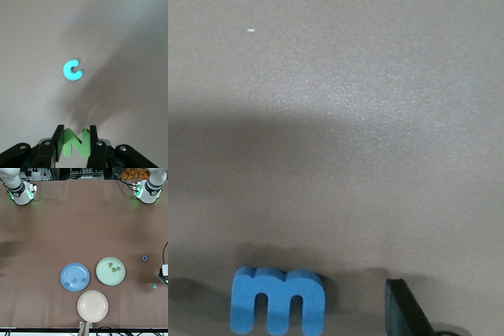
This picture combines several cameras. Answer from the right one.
Tell me how far the end effector's fingertips are from the blue letter seen at [276, 301].

2.3 cm

